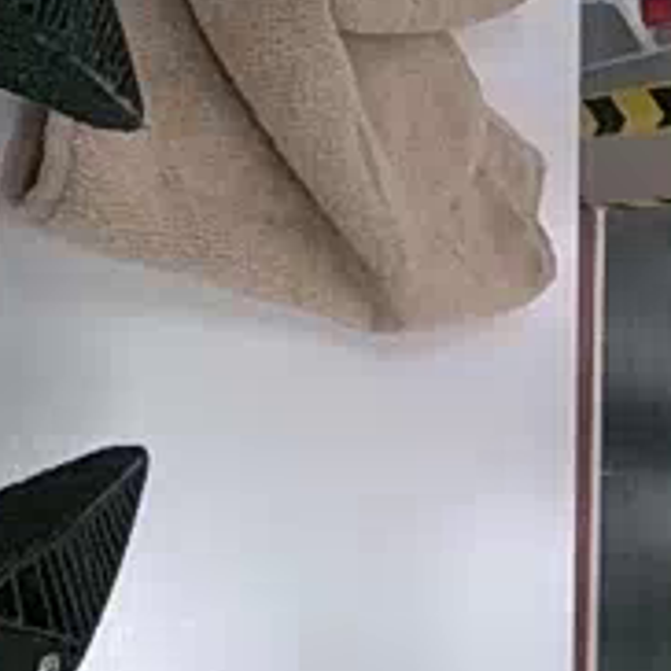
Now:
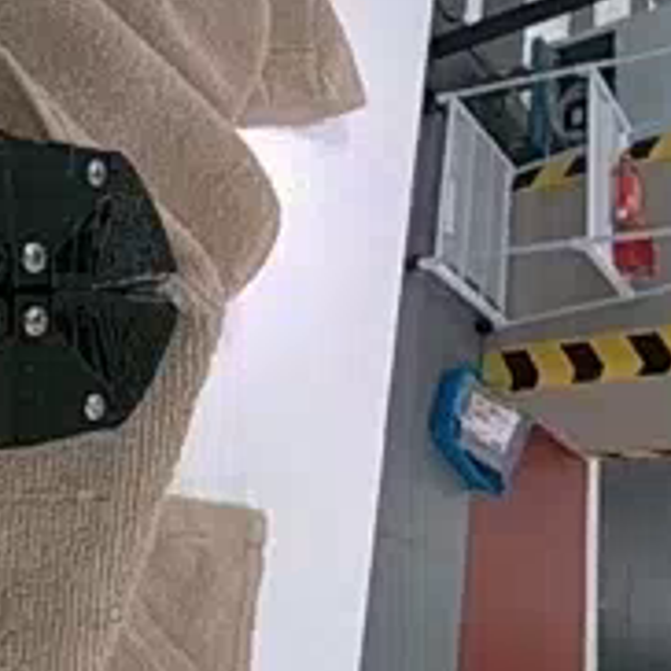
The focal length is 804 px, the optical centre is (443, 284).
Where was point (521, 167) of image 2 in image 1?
out of view
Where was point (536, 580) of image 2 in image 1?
hidden
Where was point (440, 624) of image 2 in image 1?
hidden
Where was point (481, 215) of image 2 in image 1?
out of view
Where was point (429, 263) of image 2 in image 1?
hidden
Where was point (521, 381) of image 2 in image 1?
hidden
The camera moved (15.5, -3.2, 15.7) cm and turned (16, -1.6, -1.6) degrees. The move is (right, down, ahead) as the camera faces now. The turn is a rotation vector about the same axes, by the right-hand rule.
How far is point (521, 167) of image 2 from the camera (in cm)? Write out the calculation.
In image 1: out of view, so can't triangulate
Depth by eye ≈ 255.7 cm
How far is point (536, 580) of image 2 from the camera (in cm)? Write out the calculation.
In image 1: hidden, so can't triangulate
Depth by eye ≈ 244.2 cm
